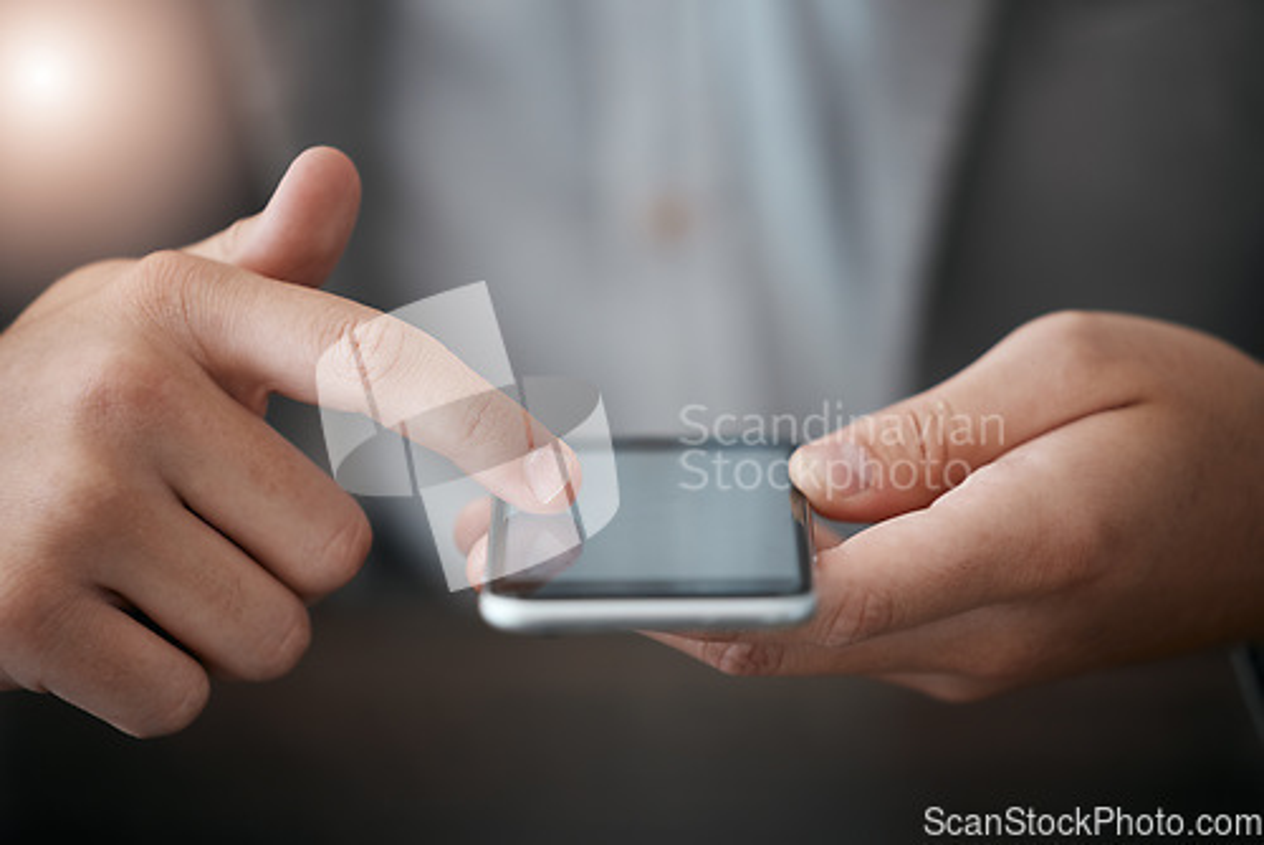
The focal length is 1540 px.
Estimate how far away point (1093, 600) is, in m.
0.38
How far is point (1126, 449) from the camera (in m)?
0.37
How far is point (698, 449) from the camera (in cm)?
38.0
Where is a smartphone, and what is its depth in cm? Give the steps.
Pixel: (663, 547)
Endpoints: (486, 583), (810, 522)
Span in the image = sqrt((810 - 486)^2 + (583 - 522)^2) = 330 px
Actual span ≈ 6.9 cm
Distance from the camera = focal length * actual span / span in the image = 1540 * 6.9 / 330 = 32.2 cm
